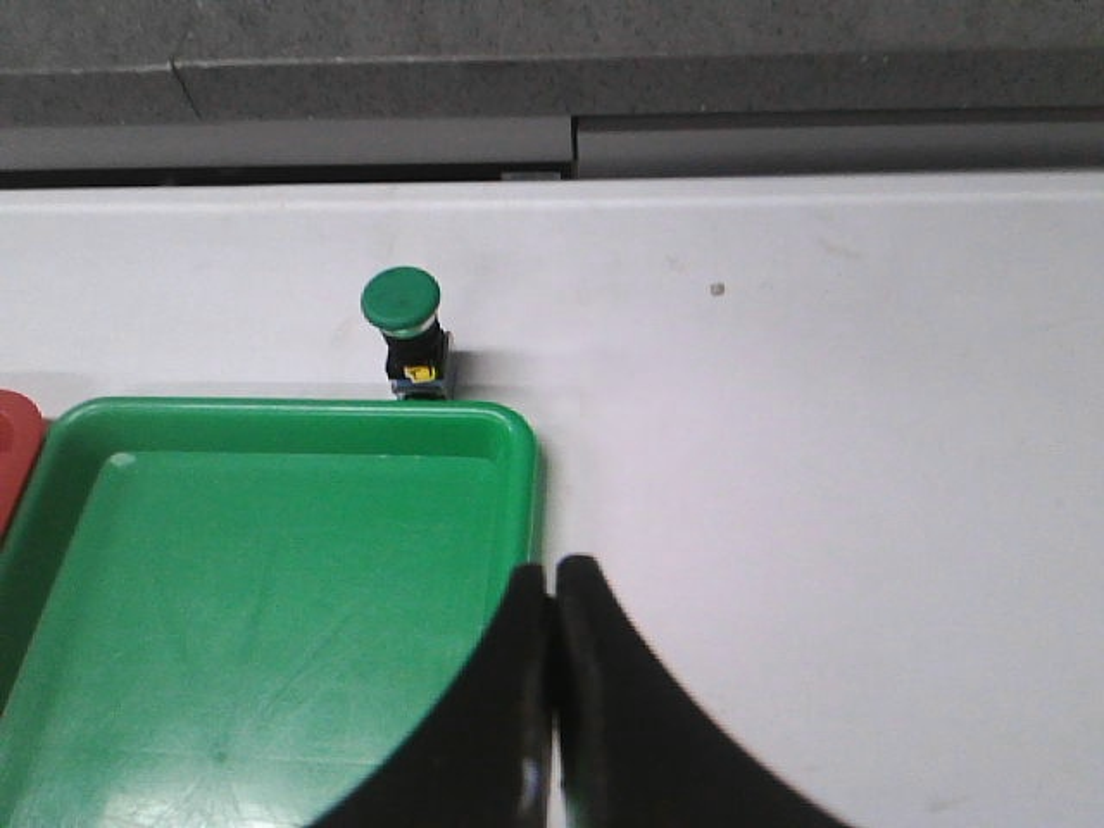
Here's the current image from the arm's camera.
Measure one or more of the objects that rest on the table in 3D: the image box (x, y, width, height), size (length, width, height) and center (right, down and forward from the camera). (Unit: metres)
- black bottle with green cap: [361, 266, 91, 132], [0.037, 0.035, 0.077], [-0.069, -0.033, 0.431] m

